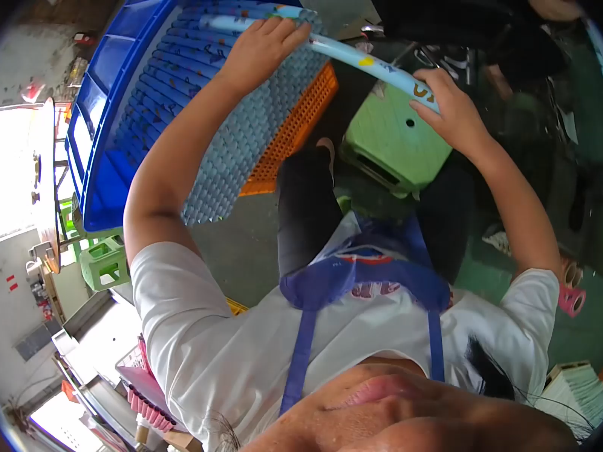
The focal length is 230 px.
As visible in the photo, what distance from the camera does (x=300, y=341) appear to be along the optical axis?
8.09 inches

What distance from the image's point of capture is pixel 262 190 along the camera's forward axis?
3.468ft

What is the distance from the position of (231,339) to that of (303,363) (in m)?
0.068

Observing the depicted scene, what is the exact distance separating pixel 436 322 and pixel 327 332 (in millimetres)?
125

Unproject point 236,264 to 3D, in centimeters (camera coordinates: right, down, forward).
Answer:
(-40.5, 24.0, 138.5)

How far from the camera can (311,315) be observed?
0.235 meters

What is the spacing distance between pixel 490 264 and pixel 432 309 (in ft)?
3.673

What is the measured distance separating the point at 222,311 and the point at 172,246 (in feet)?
0.304

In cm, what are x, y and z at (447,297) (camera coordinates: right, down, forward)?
(18.4, 9.0, 24.0)

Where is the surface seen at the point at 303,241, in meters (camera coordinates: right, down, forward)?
(0.004, 0.036, 0.541)

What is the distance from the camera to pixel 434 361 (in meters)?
0.169

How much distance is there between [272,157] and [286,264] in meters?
0.495

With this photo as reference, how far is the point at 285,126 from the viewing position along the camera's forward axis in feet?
2.660

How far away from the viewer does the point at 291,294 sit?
27.0cm

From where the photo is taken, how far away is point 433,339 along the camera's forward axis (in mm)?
191

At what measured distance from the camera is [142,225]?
0.243m

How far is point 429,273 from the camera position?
285 millimetres

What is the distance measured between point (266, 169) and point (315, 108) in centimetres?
37.0
